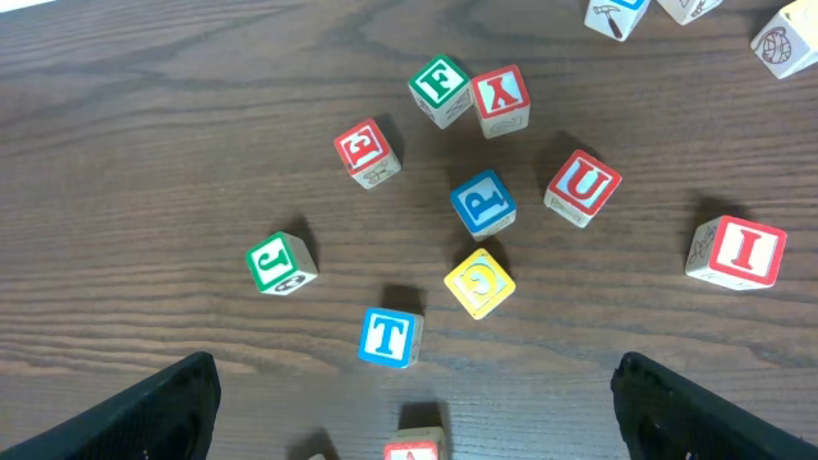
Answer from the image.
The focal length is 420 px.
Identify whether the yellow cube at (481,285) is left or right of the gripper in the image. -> right
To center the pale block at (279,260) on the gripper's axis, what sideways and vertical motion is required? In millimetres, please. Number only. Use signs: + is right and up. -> -84, -60
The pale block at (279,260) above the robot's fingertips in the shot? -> yes
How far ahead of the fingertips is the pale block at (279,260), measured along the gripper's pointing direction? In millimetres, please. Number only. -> 157
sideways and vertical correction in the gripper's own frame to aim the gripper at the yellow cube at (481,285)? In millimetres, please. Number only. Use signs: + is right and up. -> 39, -58
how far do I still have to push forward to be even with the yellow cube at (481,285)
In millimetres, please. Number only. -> 125
